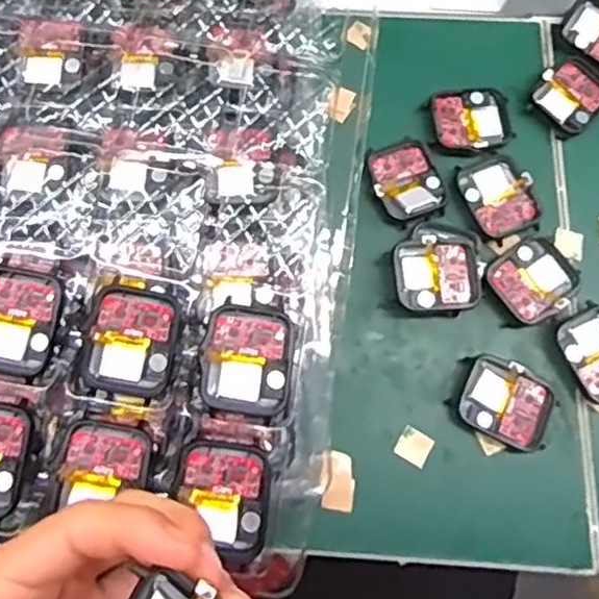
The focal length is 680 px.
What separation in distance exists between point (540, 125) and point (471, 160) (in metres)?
0.048

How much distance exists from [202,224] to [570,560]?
239 mm

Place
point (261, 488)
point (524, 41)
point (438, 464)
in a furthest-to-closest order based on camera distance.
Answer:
point (524, 41) > point (438, 464) > point (261, 488)

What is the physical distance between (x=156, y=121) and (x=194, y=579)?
19.0 cm

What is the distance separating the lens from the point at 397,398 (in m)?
0.372

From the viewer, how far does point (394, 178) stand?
1.245ft

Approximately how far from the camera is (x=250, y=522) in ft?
0.942

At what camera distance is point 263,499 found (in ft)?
0.950

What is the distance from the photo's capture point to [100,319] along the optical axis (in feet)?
0.927

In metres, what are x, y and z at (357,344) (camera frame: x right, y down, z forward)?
(0.029, 0.021, 0.373)

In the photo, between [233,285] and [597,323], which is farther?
[597,323]

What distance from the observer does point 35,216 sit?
11.76 inches

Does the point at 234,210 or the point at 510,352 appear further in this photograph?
the point at 510,352

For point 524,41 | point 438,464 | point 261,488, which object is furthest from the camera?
point 524,41

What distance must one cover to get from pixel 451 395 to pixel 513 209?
105 millimetres

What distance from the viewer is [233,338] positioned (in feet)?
0.966

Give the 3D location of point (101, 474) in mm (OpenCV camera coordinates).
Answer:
(-82, 69, 286)

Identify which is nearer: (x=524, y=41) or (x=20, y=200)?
(x=20, y=200)

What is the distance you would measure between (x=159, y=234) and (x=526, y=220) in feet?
0.660

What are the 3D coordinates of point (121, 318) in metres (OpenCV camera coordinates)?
(-0.075, 0.007, 0.285)

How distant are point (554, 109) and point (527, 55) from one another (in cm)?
3.8

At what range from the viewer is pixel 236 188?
0.309m

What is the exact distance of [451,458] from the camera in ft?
1.202
